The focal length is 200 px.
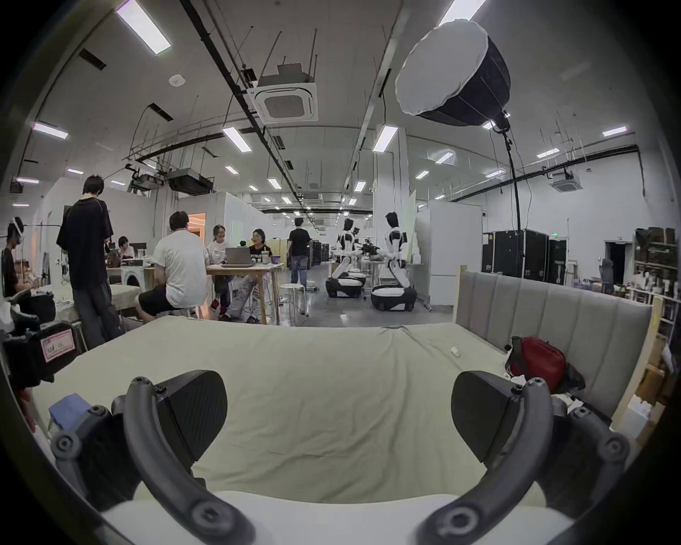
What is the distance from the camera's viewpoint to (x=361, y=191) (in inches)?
302.67

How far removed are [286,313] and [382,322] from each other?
4.575ft

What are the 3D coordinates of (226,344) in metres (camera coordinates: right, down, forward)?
(-0.543, 0.343, 0.829)

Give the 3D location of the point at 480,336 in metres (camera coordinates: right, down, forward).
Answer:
(0.757, 0.346, 0.887)

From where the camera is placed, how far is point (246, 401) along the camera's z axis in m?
0.478

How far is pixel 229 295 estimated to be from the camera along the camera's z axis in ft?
8.549

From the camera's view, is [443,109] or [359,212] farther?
[359,212]

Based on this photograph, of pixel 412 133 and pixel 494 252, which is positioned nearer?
pixel 494 252

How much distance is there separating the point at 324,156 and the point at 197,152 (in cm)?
501.8

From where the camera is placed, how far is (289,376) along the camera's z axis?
2.117 ft

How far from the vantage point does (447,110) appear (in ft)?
2.424

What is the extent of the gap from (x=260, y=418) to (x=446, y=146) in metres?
8.543

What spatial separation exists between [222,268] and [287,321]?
44.13 inches

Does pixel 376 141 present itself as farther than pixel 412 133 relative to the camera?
No

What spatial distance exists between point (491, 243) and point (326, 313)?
389.1 centimetres

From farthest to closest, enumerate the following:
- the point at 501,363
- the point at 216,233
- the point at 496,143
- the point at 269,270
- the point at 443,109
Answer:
the point at 496,143, the point at 216,233, the point at 269,270, the point at 443,109, the point at 501,363

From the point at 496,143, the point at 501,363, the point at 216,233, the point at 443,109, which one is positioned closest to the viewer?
the point at 501,363

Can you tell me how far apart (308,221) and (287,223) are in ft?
3.040

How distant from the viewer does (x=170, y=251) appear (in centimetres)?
128.4

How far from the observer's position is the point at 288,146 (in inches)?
253.64

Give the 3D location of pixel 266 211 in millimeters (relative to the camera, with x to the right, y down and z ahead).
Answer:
(-3188, -2617, 8070)

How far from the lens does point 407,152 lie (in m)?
6.103

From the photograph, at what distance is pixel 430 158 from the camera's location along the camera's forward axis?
620.8cm
